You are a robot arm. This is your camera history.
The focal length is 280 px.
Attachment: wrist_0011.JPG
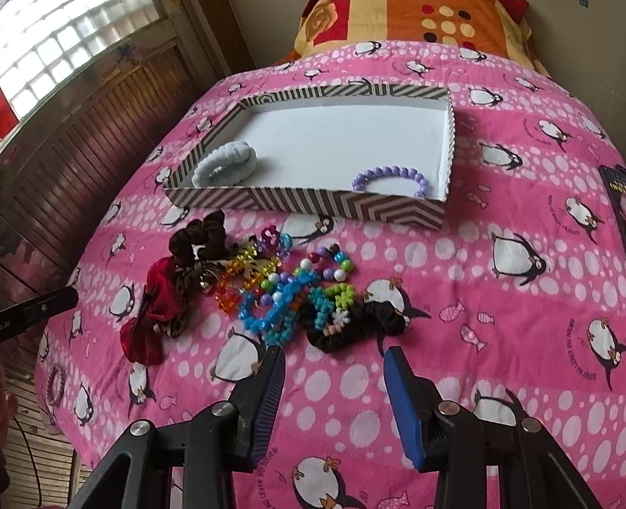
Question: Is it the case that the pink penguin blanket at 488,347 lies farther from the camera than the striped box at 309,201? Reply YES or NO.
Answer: NO.

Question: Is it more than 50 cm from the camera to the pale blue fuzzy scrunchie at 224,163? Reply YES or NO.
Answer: NO.

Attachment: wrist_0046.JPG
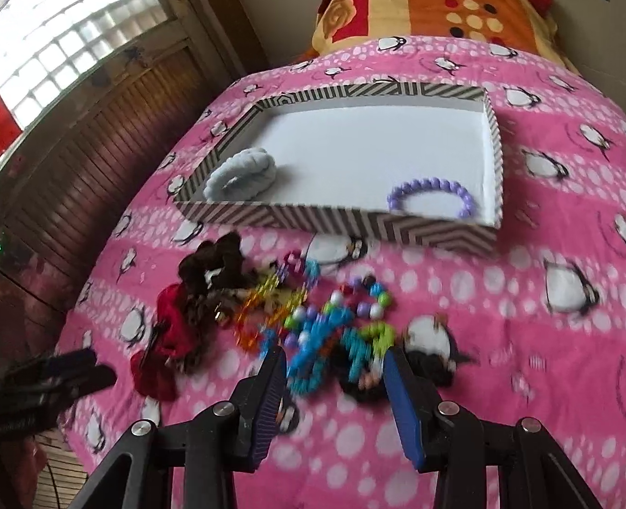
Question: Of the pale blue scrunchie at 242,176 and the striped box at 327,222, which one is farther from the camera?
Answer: The pale blue scrunchie.

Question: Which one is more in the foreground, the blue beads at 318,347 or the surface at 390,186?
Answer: The blue beads at 318,347.

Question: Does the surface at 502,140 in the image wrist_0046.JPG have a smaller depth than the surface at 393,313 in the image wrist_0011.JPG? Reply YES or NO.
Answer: NO.

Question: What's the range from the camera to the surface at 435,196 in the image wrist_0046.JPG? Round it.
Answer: 22 cm.

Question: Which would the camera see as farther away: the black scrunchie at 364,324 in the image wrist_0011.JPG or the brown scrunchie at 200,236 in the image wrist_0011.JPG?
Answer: The brown scrunchie.

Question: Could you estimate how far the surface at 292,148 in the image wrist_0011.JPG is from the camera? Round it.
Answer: 35 cm.

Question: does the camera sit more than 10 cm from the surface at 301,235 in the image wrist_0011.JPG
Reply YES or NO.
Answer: YES.

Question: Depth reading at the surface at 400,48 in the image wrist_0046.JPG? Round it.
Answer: 37 cm.

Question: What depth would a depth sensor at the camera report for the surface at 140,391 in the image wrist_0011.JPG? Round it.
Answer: 21 cm.

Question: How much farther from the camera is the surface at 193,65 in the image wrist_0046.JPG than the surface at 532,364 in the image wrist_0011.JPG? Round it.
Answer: 47 cm.

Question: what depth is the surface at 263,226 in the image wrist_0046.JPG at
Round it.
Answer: 27 cm.

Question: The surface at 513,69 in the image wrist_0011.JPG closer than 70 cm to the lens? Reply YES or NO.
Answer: YES.

